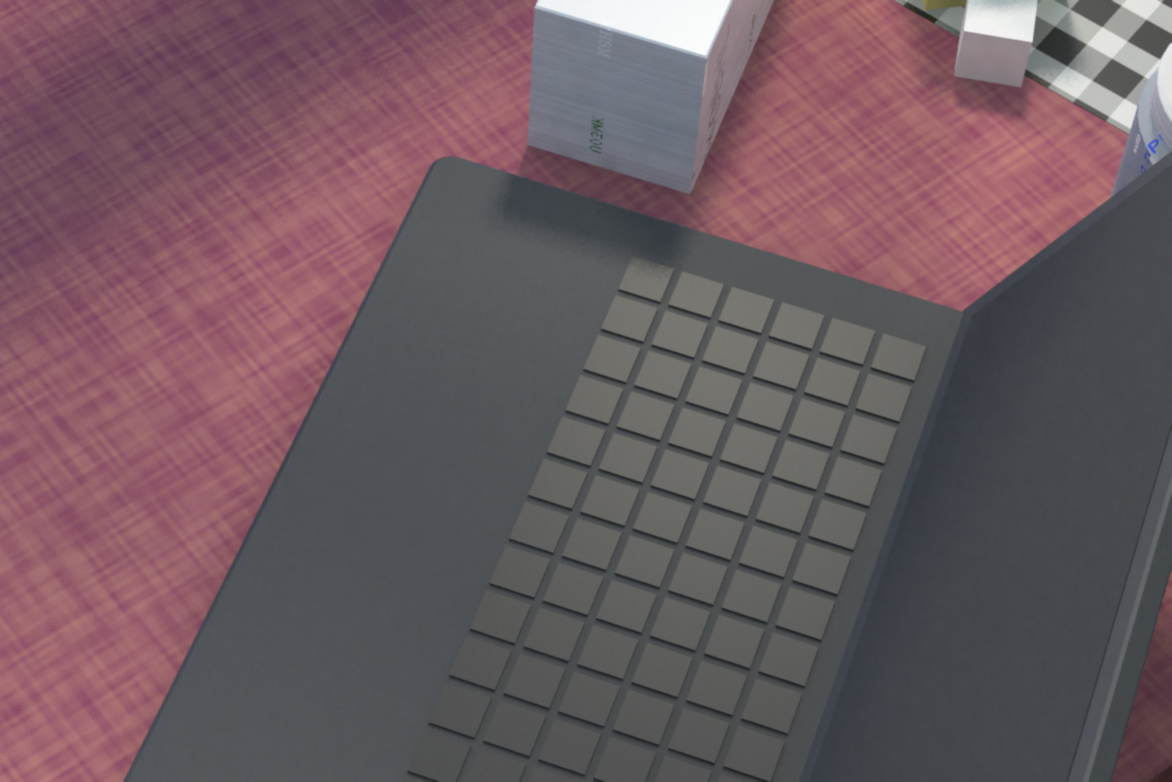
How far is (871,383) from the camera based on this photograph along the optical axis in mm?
1092

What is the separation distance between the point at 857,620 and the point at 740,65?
0.815 feet

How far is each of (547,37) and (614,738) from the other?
0.264 m

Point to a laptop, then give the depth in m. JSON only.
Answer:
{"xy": [699, 515], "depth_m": 1.056}

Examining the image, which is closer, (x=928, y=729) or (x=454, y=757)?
(x=928, y=729)

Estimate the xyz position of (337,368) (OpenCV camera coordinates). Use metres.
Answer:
(-0.087, -0.008, 1.086)

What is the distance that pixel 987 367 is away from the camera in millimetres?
1057

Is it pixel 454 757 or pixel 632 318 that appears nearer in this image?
pixel 454 757

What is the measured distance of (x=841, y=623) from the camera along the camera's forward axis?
1.035 metres

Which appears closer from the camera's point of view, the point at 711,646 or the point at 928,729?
the point at 928,729

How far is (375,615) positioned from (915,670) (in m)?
0.185

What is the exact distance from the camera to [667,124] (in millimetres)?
1126

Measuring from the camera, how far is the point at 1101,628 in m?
0.854

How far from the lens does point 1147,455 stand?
89.2cm

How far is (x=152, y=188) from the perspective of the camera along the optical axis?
1.143 m

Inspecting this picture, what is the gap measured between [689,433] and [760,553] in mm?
54

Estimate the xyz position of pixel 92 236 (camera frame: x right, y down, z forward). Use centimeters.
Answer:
(-18.0, -5.6, 112.9)

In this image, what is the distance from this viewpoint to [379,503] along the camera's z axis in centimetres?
105.4
